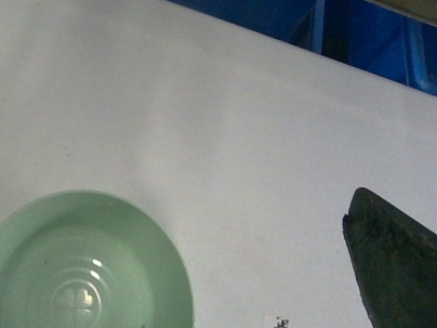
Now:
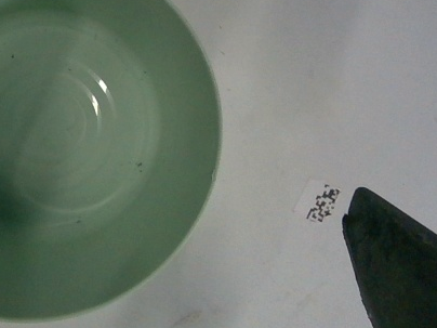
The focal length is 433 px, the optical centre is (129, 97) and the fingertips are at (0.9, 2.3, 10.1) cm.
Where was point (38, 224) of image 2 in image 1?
out of view
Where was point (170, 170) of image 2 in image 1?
[166, 325]
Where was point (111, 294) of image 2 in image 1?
out of view
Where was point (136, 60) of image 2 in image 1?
[127, 249]
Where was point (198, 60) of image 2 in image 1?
[168, 242]
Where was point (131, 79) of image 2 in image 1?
[126, 263]
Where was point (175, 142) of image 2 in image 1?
[165, 303]
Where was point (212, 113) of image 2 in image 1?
[184, 277]
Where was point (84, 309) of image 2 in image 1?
out of view
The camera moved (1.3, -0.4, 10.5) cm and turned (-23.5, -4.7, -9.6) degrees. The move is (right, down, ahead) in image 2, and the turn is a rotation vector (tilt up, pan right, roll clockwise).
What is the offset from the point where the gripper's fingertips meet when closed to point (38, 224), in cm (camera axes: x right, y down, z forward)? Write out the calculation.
Match in image 1: out of view, so can't triangulate
Estimated depth ≈ 17.6 cm
Right of the camera = (x − centre x) × depth ÷ focal length = (38 − 129) × 17.6 ÷ 433 = -3.7 cm
Down from the camera = (y − centre y) × depth ÷ focal length = (224 − 97) × 17.6 ÷ 433 = 5.2 cm
From the fingertips = (right, down, depth) − fingertips = (-3.7, 5.2, 17.6) − (0.9, 2.3, 10.1) = (-4.6, 2.9, 7.5) cm
Would the fingertips close on that exact spot? no
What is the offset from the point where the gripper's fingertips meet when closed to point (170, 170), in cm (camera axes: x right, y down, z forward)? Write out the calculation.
Match in image 1: (166, 325)
Lens distortion: small
Corrected for the turn = (166, 325) rotated by (23.5, 4.7, 9.6) degrees = (175, 136)
Disparity in y = 136 − 170 = -34 px
Pixels from centre = 136 − 97 = 39 px
Depth = (focal length × move down − pixels from centre × move ahead) ÷ disparity = (433 × (-0.4) − 39 × 10.5) ÷ (-34) = (-173.2 − 409.5) ÷ (-34) = -582.7 ÷ (-34) = 17.1 cm
Right of the camera = (x − centre x) × depth ÷ focal length = (170 − 129) × 17.1 ÷ 433 = 1.6 cm
Down from the camera = (y − centre y) × depth ÷ focal length = (170 − 97) × 17.1 ÷ 433 = 2.9 cm
From the fingertips = (right, down, depth) − fingertips = (1.6, 2.9, 17.1) − (0.9, 2.3, 10.1) = (0.7, 0.6, 7.0) cm
Would the fingertips close on that exact spot? no
